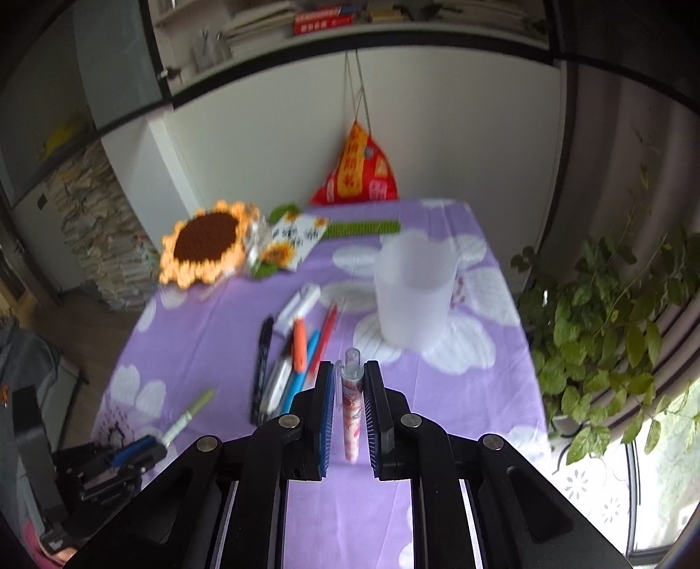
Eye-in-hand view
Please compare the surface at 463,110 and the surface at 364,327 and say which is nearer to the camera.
the surface at 364,327
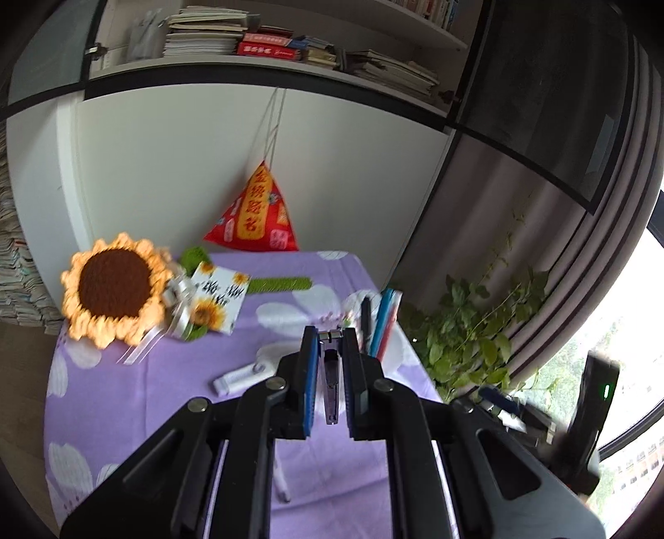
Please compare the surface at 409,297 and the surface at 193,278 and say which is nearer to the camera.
the surface at 193,278
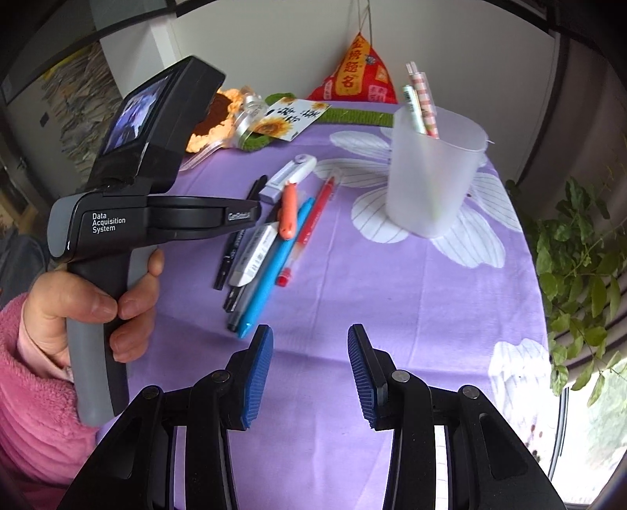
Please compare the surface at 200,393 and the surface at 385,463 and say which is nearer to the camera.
the surface at 200,393
